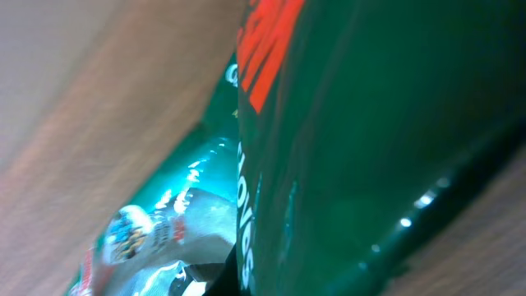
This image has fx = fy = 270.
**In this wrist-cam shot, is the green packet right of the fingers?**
No

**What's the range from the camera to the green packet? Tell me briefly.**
12.6 cm from the camera.

